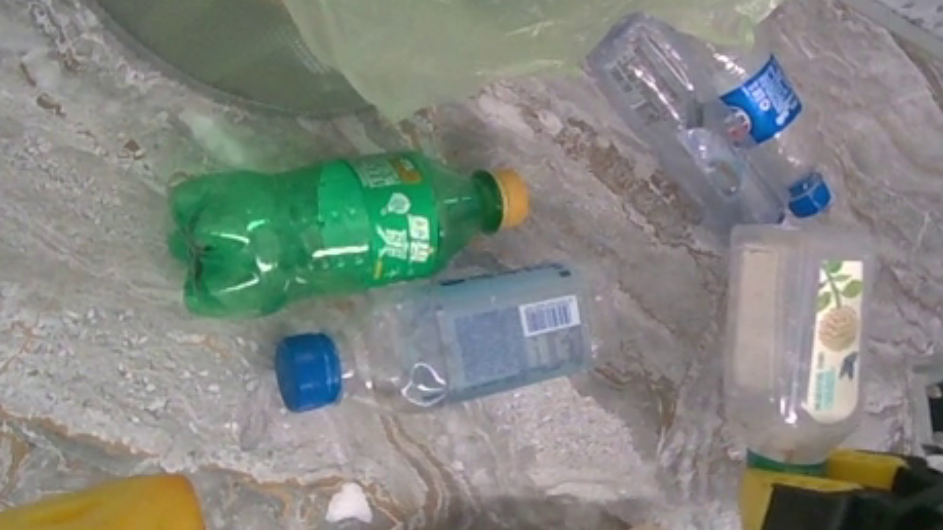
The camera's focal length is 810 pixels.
Operator: Work out how long the green plastic soda bottle at column 323, row 237 is.
A: 777 millimetres
B: 161 millimetres
C: 353 millimetres
Robot: B: 161 millimetres
Operator: Find the depth of the blue label at column 767, row 99.
A: 515 millimetres
B: 1167 millimetres
C: 776 millimetres
D: 343 millimetres
Robot: A: 515 millimetres
Operator: Quick check: width of the green plastic soda bottle at column 323, row 237?
A: 80 millimetres
B: 114 millimetres
C: 56 millimetres
Robot: C: 56 millimetres
